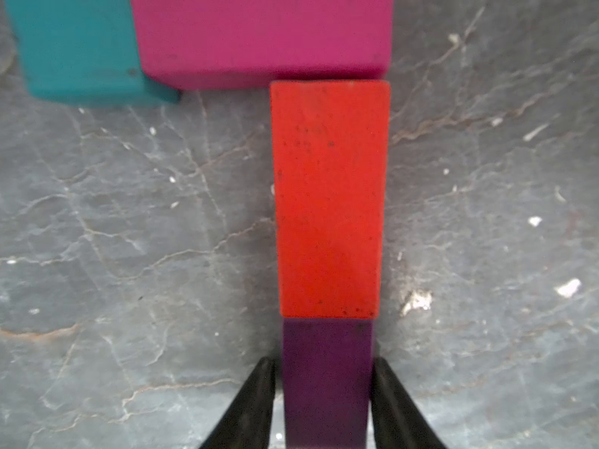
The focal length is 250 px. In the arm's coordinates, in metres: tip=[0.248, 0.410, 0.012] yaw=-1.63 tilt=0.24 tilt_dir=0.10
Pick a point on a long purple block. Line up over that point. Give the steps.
Long purple block: pixel (328, 381)
Going straight down, the gripper lands at: (329, 368)
Offset right in the image ≈ 0.001 m
Offset up in the image ≈ 0.008 m (measured parallel to the ground, though from here the point appears below the landing spot)
Image right, in the arm's axes = (cos(yaw), sin(yaw)) = (cos(-1.63), sin(-1.63)) = (-0.059, -0.998)
Image up, in the arm's axes = (-sin(yaw), cos(yaw)) = (0.998, -0.059)
Move = offset right × image right + offset up × image up = 0.001 × (-0.059, -0.998) + 0.008 × (0.998, -0.059) = (0.008, -0.001) m
New position = tip + move = (0.248, 0.410) + (0.008, -0.001) = (0.256, 0.409) m
Length of the move = √(0.008² + (-0.001)²) = 0.008 m
Lined up already (within 0.02 m)? 0.008 < 0.02, so yes
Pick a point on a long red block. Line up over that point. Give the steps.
Long red block: pixel (328, 198)
Going straight down, the gripper lands at: (329, 368)
Offset right in the image ≈ -0.001 m
Offset up in the image ≈ 0.062 m
Image right, in the arm's axes = (cos(yaw), sin(yaw)) = (cos(-1.63), sin(-1.63)) = (-0.059, -0.998)
Image up, in the arm's axes = (-sin(yaw), cos(yaw)) = (0.998, -0.059)
Move = offset right × image right + offset up × image up = -0.001 × (-0.059, -0.998) + 0.062 × (0.998, -0.059) = (0.062, -0.003) m
New position = tip + move = (0.248, 0.410) + (0.062, -0.003) = (0.310, 0.407) m
Length of the move = √(0.062² + (-0.003)²) = 0.062 m
Lined up already (within 0.02 m)? 0.062 ≥ 0.02, so no
